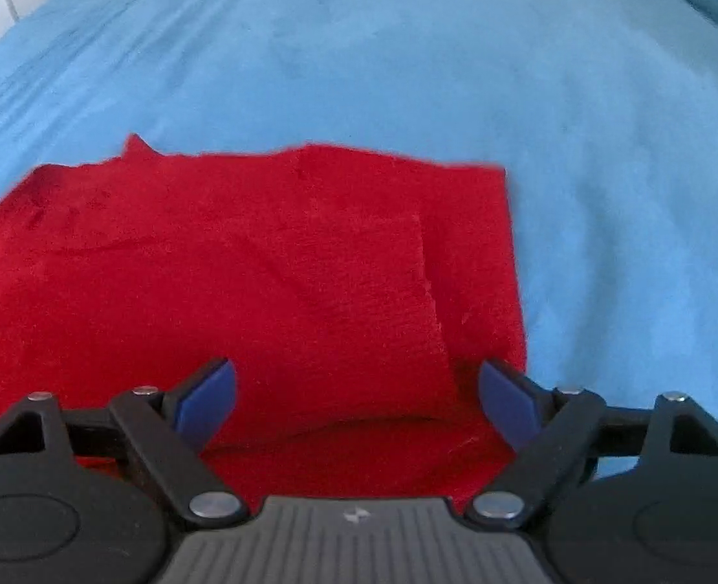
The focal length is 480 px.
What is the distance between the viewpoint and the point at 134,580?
1.73 inches

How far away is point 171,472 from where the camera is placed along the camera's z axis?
0.067m

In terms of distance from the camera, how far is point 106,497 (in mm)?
57

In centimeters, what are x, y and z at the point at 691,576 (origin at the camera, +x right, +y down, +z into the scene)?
(4.0, 3.5, 4.0)

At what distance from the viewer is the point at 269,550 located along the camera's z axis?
5.3 cm

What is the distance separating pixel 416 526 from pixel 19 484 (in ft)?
0.191

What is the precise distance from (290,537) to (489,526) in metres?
0.026

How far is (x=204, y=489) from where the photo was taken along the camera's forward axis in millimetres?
64

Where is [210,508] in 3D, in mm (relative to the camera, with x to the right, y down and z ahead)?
(-20, 30, 60)

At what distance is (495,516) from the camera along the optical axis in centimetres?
5.8

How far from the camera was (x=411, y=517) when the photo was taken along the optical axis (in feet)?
0.194

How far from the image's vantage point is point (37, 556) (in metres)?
0.043

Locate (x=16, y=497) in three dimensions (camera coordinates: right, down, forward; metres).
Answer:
(-0.050, 0.030, 0.052)

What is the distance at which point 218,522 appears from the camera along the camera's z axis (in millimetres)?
58
